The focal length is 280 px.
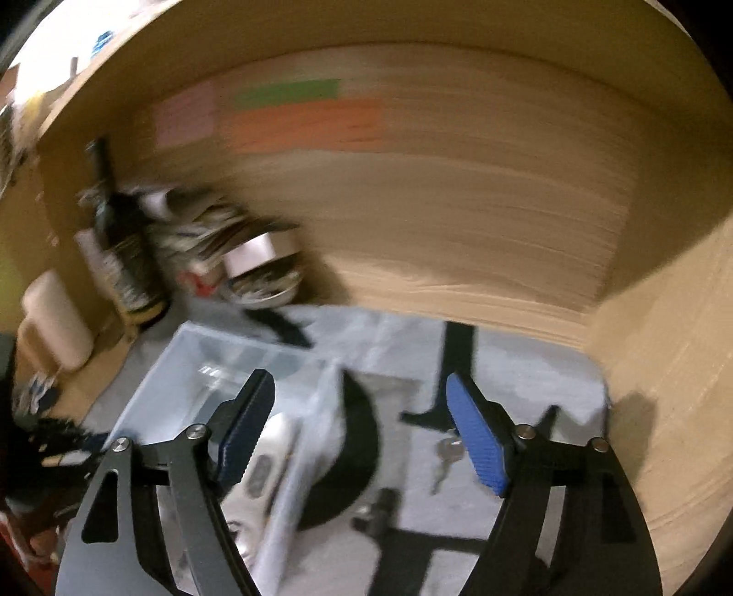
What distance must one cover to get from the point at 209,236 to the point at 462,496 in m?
0.396

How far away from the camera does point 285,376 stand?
0.254 meters

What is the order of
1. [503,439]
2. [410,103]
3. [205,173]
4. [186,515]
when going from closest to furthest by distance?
1. [186,515]
2. [503,439]
3. [410,103]
4. [205,173]

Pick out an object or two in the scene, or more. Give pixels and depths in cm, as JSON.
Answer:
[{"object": "mat", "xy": [527, 390], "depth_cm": 26.8}, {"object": "bin", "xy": [193, 372], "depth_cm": 25.7}]

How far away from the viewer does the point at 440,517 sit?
17.8cm

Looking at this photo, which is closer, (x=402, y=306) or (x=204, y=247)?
(x=204, y=247)

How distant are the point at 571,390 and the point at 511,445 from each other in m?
0.276

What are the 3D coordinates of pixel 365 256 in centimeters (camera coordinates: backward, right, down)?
(-37.5, 0.9, -6.5)

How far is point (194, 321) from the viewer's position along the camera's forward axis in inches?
13.42

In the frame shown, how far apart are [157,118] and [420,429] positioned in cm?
59.4

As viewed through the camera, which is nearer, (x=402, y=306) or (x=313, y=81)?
(x=313, y=81)

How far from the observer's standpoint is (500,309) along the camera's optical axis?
1.180ft

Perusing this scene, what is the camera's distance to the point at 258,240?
0.322m

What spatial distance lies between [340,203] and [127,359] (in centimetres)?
35.8

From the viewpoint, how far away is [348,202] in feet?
1.099

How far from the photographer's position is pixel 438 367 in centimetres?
30.2

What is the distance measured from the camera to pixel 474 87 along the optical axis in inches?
8.19

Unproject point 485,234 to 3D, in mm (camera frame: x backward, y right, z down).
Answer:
(-307, 152, -84)
